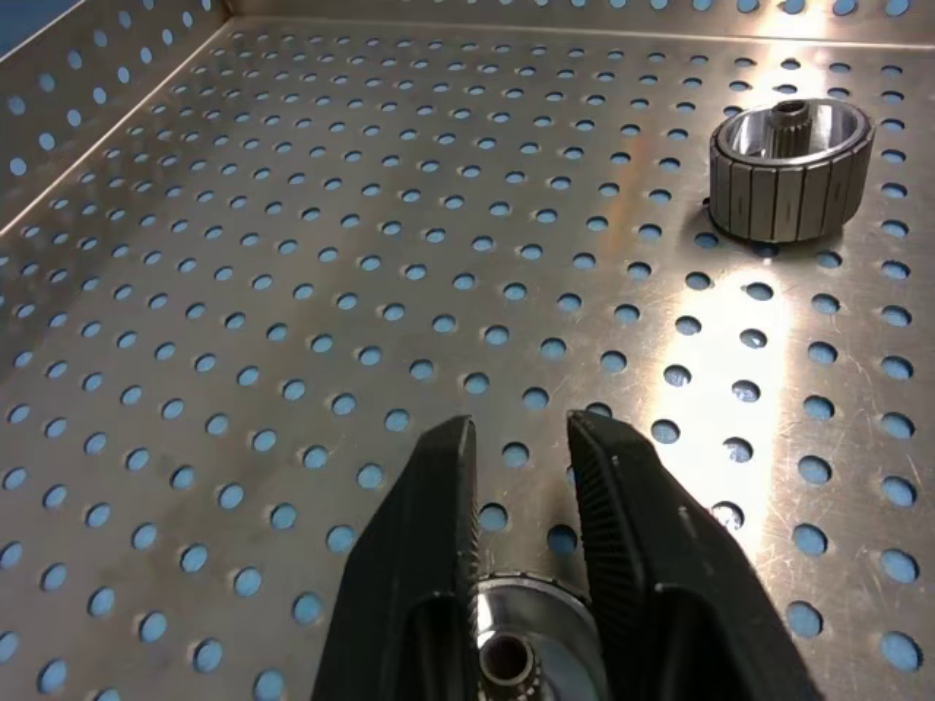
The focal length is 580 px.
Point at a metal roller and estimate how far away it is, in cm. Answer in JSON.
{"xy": [767, 167], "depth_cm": 14.6}
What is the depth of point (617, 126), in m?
0.20
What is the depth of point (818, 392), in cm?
13.8
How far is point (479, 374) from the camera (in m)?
0.16
